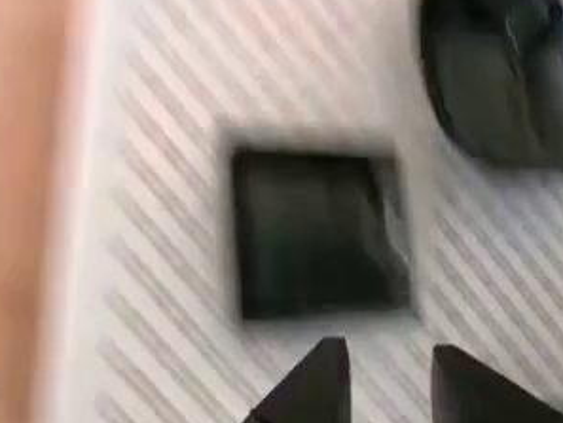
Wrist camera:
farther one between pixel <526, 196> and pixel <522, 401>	Pixel <526, 196>
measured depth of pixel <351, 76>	24 centimetres
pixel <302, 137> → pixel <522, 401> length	16 centimetres
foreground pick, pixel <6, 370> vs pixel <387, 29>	Pixel <387, 29>
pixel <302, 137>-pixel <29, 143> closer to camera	Pixel <302, 137>
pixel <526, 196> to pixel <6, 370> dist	27 centimetres
